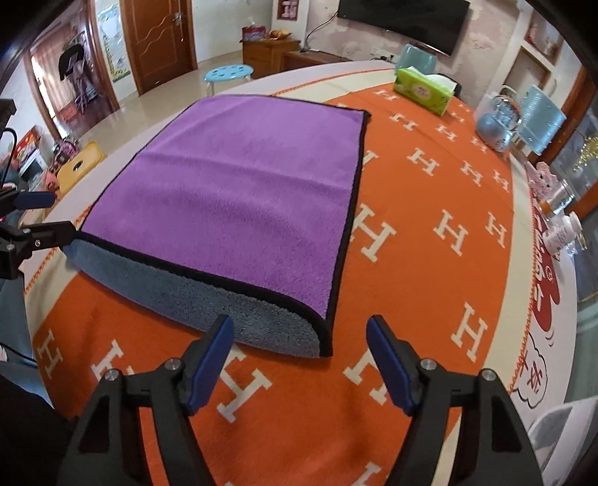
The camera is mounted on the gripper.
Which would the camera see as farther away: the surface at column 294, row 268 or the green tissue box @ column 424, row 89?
The green tissue box @ column 424, row 89
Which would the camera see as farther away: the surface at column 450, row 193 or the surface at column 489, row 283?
The surface at column 450, row 193
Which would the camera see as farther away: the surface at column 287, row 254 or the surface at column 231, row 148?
The surface at column 231, row 148
